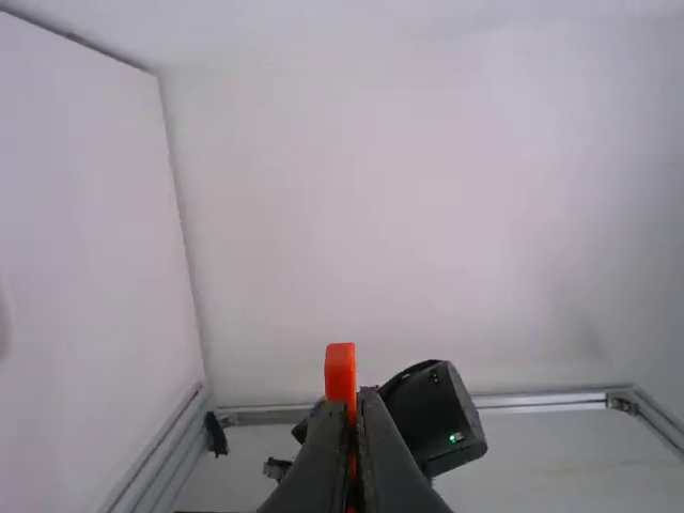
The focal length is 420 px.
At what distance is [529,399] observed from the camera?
3.122 feet

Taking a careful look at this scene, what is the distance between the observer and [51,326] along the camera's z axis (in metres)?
0.532

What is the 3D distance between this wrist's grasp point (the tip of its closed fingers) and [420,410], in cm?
18.6

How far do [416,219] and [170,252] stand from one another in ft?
1.732

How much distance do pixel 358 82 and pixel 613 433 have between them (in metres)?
0.913

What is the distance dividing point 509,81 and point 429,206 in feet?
0.979

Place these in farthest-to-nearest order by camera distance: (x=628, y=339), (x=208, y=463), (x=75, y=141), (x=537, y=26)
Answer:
(x=628, y=339), (x=208, y=463), (x=537, y=26), (x=75, y=141)

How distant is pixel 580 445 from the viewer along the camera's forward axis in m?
0.854

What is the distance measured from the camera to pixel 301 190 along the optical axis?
911 mm

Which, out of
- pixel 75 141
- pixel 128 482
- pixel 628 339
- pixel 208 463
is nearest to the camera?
pixel 75 141

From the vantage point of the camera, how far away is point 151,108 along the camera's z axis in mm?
830

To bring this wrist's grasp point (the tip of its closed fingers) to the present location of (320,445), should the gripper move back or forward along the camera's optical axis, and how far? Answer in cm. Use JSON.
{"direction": "back", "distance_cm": 2.7}

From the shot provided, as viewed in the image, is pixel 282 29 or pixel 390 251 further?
pixel 390 251

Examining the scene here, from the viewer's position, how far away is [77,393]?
1.871ft

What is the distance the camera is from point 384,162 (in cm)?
89.1

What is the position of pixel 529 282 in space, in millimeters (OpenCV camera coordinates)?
(400, 50, 932)

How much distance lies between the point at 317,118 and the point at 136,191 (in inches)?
15.17

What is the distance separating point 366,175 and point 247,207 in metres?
0.271

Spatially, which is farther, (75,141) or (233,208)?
(233,208)

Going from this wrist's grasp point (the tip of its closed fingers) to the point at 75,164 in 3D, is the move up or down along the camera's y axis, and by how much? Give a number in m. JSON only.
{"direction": "up", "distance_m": 0.174}

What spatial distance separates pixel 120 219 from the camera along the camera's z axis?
2.300 feet

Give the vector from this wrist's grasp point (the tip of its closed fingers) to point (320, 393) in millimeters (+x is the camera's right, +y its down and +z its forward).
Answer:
(-76, 289, 918)

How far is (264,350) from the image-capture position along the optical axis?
3.265 ft

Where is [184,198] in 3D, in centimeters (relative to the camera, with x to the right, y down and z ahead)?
(-37.1, -13.9, 92.5)

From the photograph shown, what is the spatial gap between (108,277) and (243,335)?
15.21 inches

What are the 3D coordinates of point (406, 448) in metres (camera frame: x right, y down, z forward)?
(0.009, 0.030, 0.067)

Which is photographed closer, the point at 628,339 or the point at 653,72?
the point at 653,72
